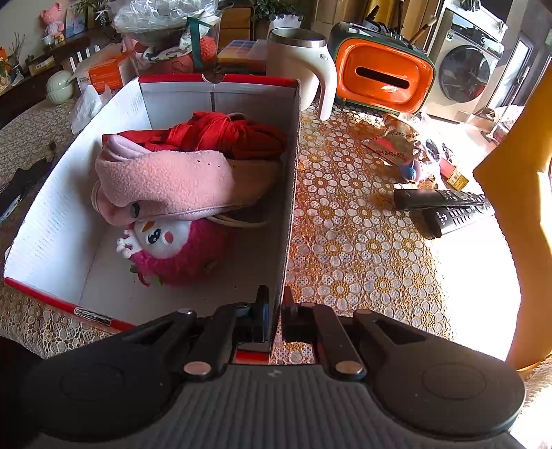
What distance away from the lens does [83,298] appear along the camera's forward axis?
205mm

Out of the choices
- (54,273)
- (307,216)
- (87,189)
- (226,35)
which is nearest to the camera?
(54,273)

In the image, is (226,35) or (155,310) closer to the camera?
(155,310)

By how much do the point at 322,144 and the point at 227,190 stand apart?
0.681ft

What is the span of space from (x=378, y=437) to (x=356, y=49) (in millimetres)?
450

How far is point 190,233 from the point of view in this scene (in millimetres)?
181

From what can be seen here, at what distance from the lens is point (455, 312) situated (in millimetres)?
232

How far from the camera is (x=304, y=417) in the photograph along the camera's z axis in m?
0.041

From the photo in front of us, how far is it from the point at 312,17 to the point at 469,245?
64.57 inches

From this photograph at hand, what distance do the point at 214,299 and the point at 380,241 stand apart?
0.615 ft

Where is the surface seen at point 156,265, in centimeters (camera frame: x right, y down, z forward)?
(-8.8, 2.6, 17.9)

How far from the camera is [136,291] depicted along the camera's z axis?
0.218 m

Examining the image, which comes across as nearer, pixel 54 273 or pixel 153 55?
pixel 54 273

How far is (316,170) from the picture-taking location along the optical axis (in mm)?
324

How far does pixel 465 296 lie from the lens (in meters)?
0.242

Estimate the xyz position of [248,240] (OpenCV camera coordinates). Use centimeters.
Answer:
(-2.4, 0.9, 25.3)

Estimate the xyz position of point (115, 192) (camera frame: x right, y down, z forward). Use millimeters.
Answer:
(-107, -26, 151)

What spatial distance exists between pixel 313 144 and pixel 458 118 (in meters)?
1.923

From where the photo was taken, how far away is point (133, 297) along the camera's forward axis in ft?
0.703

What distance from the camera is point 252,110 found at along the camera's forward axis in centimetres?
28.0

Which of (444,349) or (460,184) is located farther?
(460,184)

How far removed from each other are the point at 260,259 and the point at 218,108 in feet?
0.617

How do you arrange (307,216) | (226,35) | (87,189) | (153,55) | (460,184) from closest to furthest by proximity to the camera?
(87,189) < (307,216) < (460,184) < (153,55) < (226,35)
